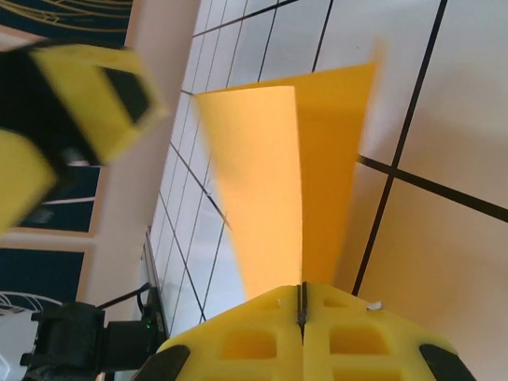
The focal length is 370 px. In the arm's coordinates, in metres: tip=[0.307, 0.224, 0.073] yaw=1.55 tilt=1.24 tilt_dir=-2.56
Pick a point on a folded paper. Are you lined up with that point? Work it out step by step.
Folded paper: at (277, 185)
Going straight down, the gripper lands at: (467, 311)
Offset right in the image ≈ -0.015 m
Offset up in the image ≈ 0.039 m
Image right, in the arm's axes = (cos(yaw), sin(yaw)) = (cos(1.55), sin(1.55)) = (0.021, 1.000)
Image up, in the arm's axes = (-sin(yaw), cos(yaw)) = (-1.000, 0.021)
Move = offset right × image right + offset up × image up = -0.015 × (0.021, 1.000) + 0.039 × (-1.000, 0.021) = (-0.039, -0.014) m
New position = tip + move = (0.307, 0.224) + (-0.039, -0.014) = (0.268, 0.210) m
Length of the move = √((-0.039)² + (-0.014)²) = 0.041 m
Lined up (within 0.02 m)? 0.041 ≥ 0.02, so no
